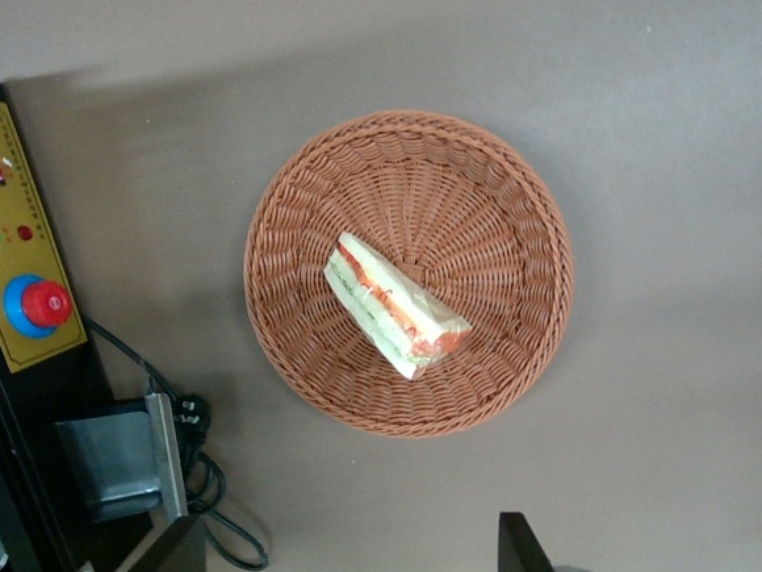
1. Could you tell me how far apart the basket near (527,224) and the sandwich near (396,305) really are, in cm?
14.6
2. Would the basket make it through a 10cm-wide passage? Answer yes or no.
No
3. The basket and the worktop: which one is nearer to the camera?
basket
